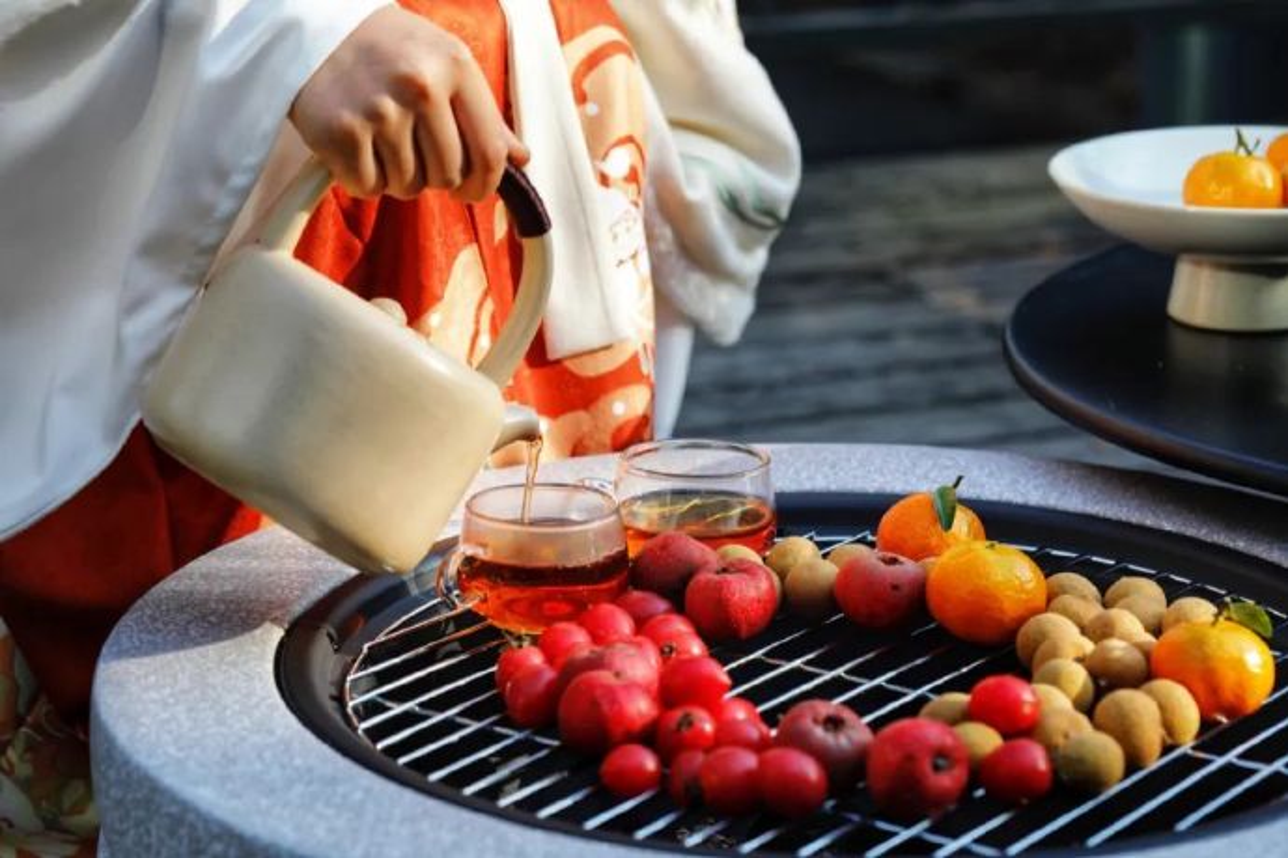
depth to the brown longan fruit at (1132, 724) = 1.3 m
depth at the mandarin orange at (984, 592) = 1.4 m
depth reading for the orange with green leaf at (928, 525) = 1.5 m
